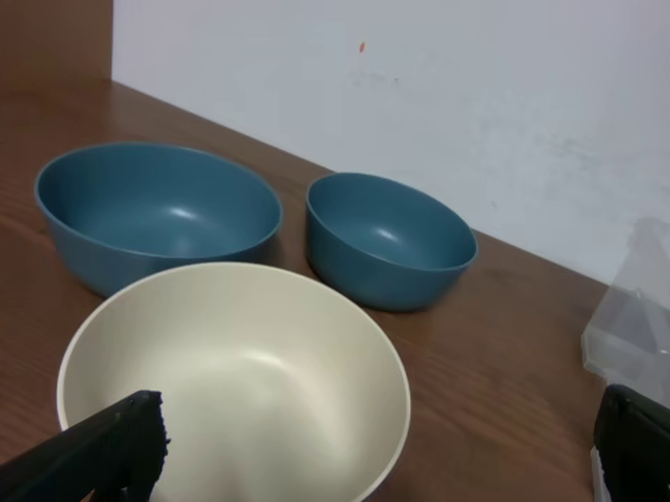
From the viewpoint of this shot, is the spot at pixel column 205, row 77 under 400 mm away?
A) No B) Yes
A
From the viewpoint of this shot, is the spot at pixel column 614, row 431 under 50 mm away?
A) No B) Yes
A
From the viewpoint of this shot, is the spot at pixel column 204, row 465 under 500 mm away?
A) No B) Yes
B
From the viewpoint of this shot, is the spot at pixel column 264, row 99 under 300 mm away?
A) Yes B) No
B
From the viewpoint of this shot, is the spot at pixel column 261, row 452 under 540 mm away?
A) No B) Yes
B
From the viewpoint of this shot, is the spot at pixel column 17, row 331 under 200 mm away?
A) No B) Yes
A
